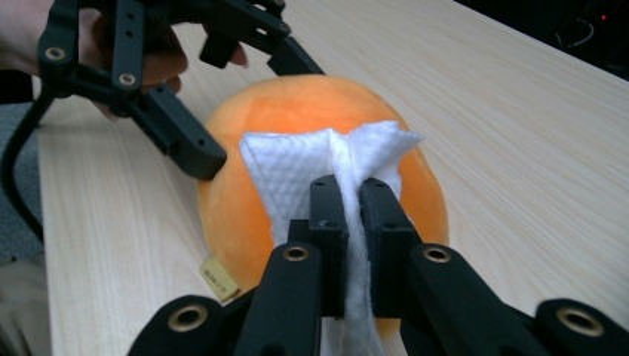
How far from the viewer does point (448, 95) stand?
13.63 inches

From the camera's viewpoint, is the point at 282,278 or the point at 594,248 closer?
the point at 282,278

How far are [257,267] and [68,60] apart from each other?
113 millimetres

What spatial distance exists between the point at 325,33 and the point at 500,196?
30.4 cm

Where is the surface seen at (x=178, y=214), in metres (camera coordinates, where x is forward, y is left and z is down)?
(0.226, 0.095, 0.025)

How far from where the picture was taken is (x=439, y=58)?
1.319 ft

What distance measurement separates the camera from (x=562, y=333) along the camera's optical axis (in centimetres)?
5.1

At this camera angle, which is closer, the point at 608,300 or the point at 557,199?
the point at 608,300

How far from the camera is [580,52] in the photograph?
1.38m

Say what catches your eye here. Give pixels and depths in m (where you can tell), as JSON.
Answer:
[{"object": "wipe", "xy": [297, 168], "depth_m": 0.105}, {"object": "tag", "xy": [218, 281]}]

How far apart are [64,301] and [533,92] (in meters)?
0.46

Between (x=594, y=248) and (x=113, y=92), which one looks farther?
(x=594, y=248)

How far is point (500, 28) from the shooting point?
0.47m

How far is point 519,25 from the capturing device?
130.4 cm

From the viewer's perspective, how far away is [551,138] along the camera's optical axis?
0.30m

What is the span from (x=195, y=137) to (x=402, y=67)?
31.3 cm

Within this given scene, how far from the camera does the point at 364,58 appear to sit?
0.39 metres

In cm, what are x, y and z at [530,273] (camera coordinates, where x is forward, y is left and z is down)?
(20.8, -14.1, 6.2)
